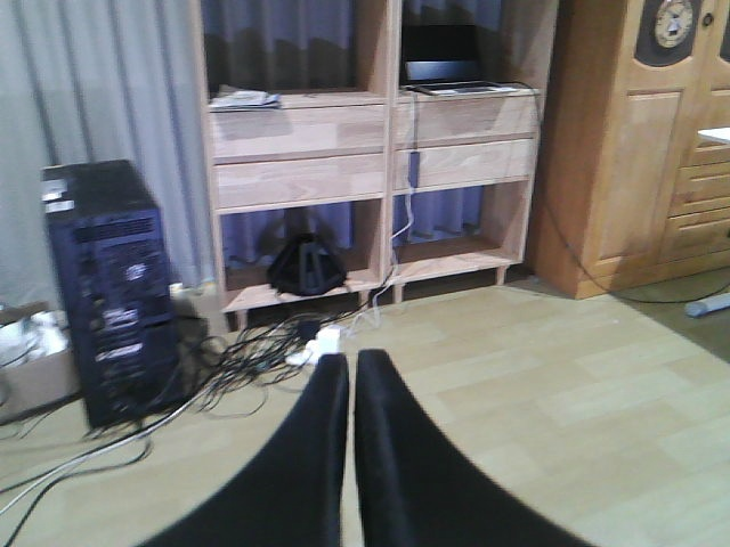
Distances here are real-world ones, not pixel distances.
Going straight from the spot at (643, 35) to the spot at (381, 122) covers 0.89 metres.
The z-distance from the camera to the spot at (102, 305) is 1.40 metres.
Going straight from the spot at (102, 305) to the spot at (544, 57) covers 1.59 metres.
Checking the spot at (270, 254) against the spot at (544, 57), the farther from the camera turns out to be the spot at (270, 254).
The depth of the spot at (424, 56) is 2.02 metres.
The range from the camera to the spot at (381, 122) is 1.82 metres.
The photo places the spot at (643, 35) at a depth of 1.83 metres.
